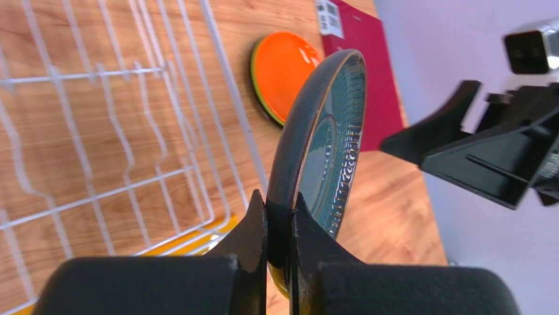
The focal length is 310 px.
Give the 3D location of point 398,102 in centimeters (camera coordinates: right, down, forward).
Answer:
(27.4, -12.6, 70.6)

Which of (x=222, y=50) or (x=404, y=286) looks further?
(x=222, y=50)

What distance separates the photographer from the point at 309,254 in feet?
0.25

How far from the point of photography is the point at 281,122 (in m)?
0.44

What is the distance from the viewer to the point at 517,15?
1.971 feet

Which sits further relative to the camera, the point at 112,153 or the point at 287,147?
the point at 112,153

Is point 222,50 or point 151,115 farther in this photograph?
point 222,50

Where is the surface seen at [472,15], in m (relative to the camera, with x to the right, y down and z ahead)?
(0.412, -0.303, 0.647)

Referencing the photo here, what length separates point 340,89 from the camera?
183 mm

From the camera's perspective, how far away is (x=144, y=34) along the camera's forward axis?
1.150 feet

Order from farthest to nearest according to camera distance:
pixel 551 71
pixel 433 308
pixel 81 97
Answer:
1. pixel 81 97
2. pixel 551 71
3. pixel 433 308

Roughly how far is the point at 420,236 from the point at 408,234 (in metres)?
0.05

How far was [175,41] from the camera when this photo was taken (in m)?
0.38

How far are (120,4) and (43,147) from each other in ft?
0.58

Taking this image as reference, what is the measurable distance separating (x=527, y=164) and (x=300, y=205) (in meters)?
0.21

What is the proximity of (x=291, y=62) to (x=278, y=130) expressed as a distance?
4.61 inches

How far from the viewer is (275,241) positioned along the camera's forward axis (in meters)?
0.09

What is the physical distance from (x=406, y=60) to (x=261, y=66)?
46.2 centimetres

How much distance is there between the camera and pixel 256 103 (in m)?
0.44

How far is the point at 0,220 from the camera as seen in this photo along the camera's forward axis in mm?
246

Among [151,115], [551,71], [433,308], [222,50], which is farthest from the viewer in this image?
[222,50]

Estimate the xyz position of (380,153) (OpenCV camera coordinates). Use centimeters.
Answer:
(20.5, -0.8, 62.5)

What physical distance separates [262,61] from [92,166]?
10.29 inches
